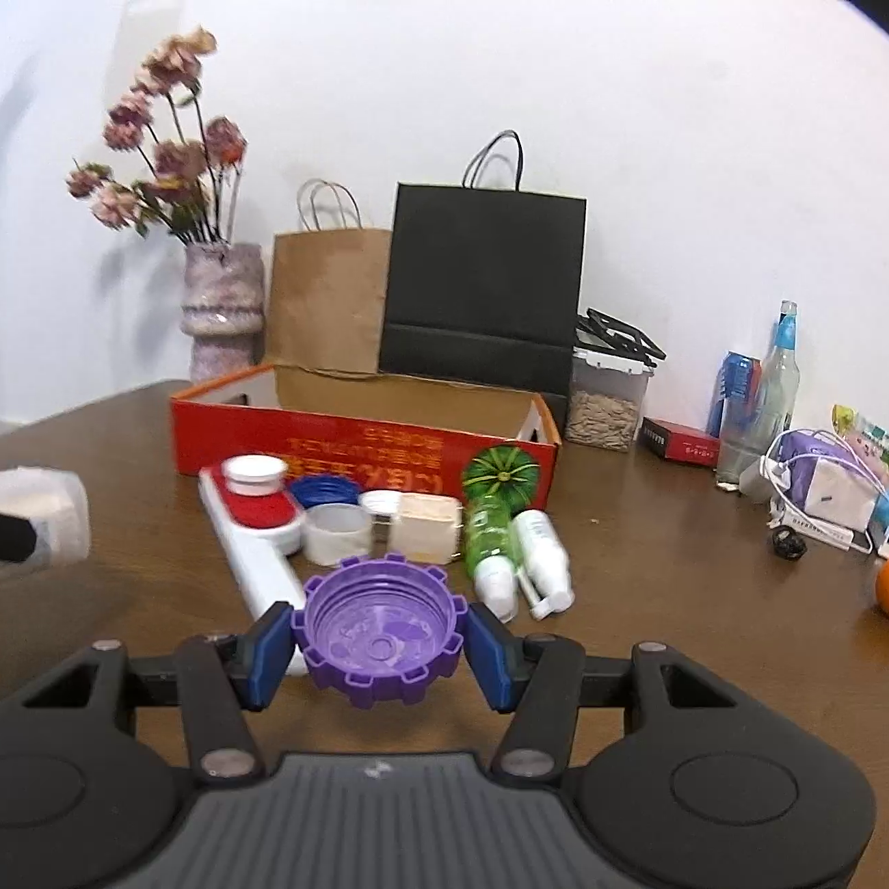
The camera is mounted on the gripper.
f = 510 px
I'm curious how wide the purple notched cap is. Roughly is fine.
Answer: 0.04 m
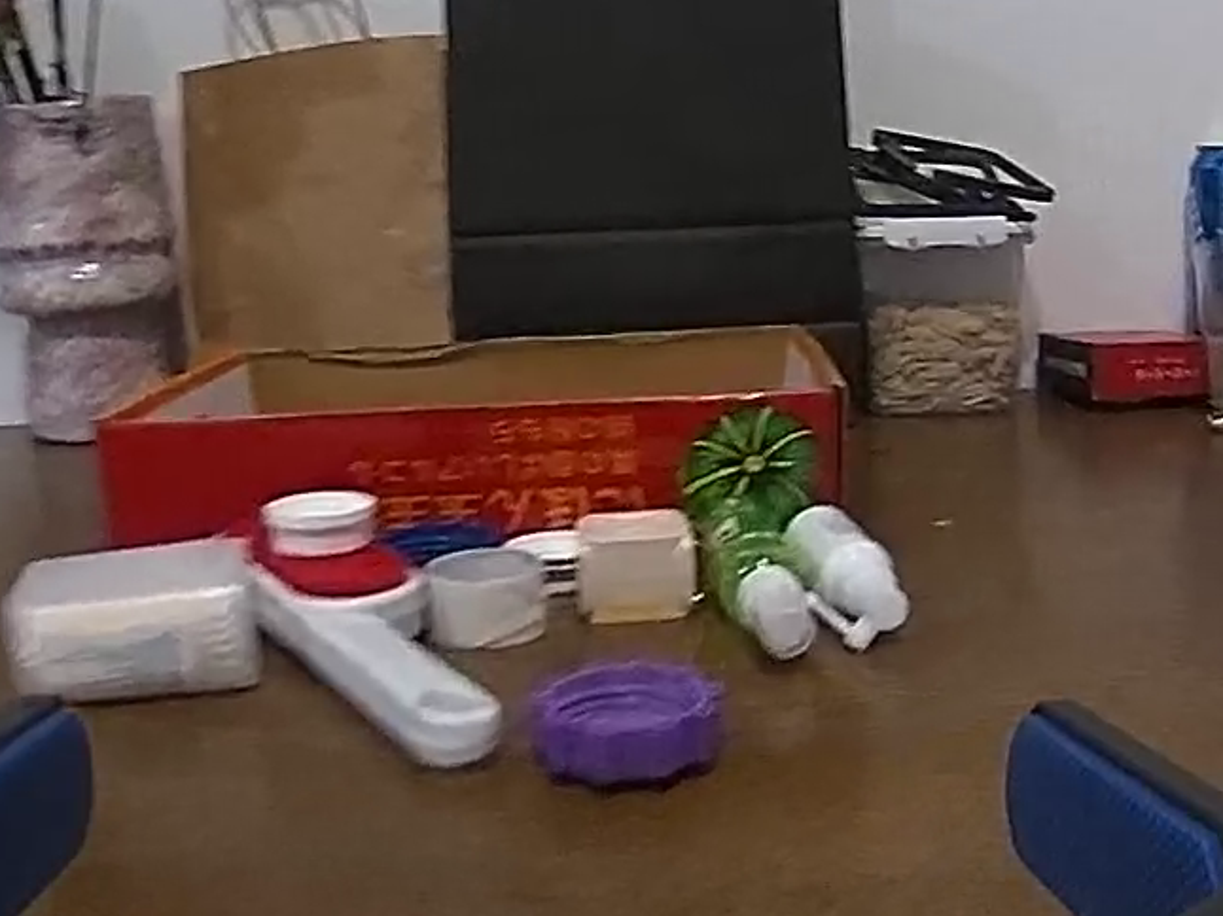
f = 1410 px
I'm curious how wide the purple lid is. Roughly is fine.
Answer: 0.05 m
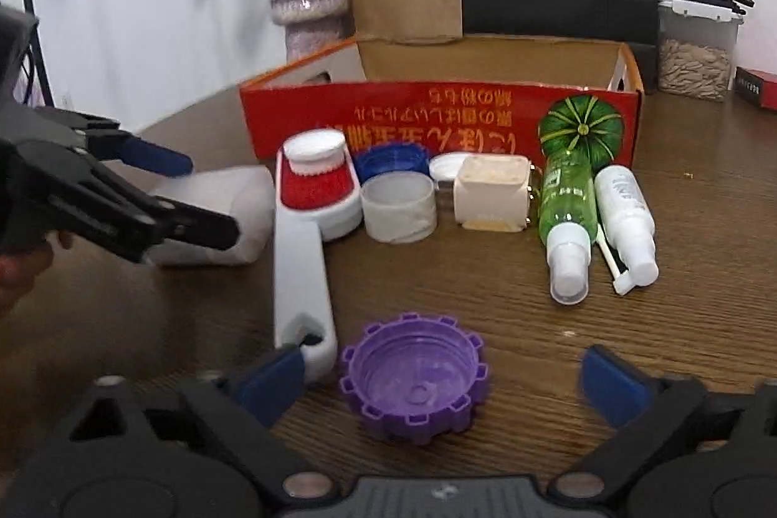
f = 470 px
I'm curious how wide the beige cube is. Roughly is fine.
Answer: 0.04 m
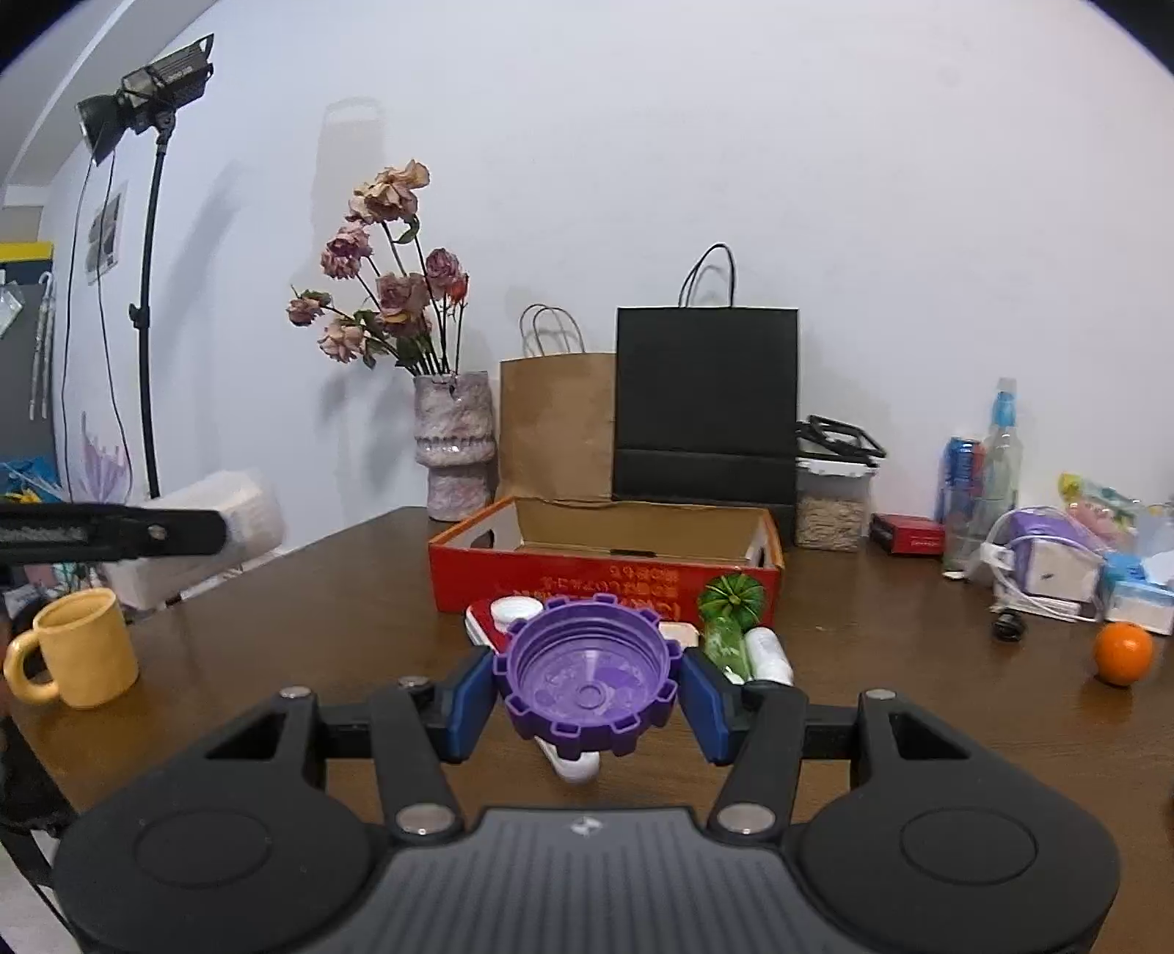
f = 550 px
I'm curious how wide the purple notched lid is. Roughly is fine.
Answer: 0.04 m
